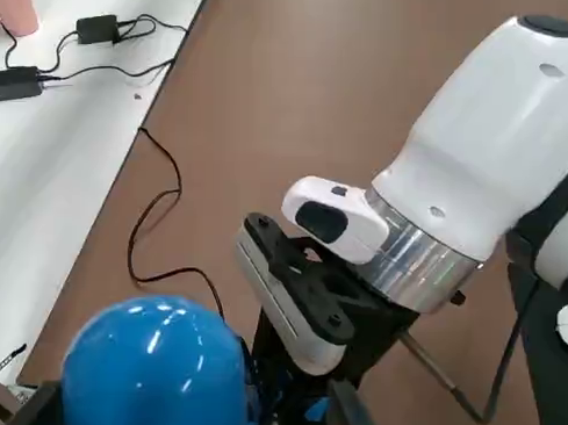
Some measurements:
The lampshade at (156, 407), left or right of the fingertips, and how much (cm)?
Left 0.8 cm.
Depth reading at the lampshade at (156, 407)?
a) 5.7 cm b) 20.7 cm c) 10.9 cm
c
